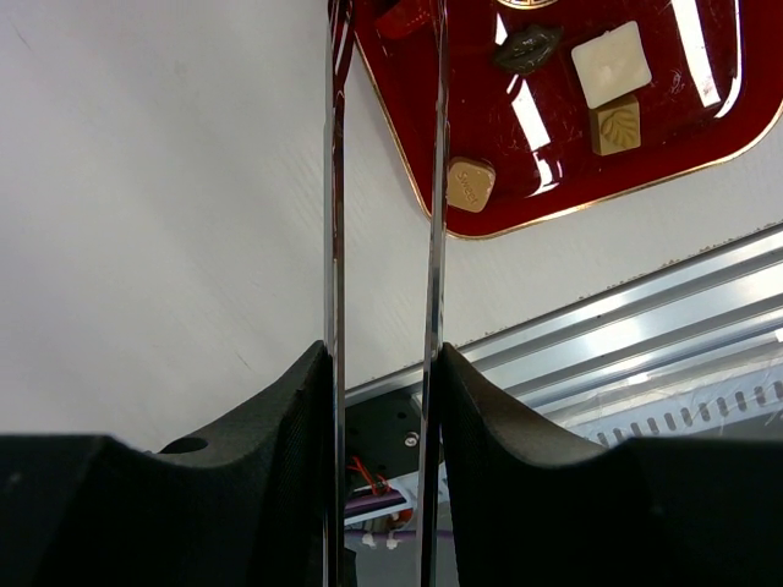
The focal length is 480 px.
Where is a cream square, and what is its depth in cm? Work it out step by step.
Position in the image: (609, 61)
Opposite edges: (599, 37), (626, 93)
Size in the image = sqrt((626 - 599)^2 + (93 - 37)^2) = 62 px
True size ≈ 2.7 cm
Depth = focal length * true size / size in the image = 480 * 2.7 / 62 = 20.9 cm
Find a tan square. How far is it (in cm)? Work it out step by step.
Position in the image: (471, 177)
Opposite edges: (464, 209), (475, 161)
Size in the image = sqrt((475 - 464)^2 + (209 - 161)^2) = 49 px
True size ≈ 2.5 cm
Depth = focal length * true size / size in the image = 480 * 2.5 / 49 = 24.5 cm
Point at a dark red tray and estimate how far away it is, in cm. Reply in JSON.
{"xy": [705, 115], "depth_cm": 22.6}
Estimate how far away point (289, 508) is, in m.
0.078
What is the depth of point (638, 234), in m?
0.261
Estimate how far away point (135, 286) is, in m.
0.318
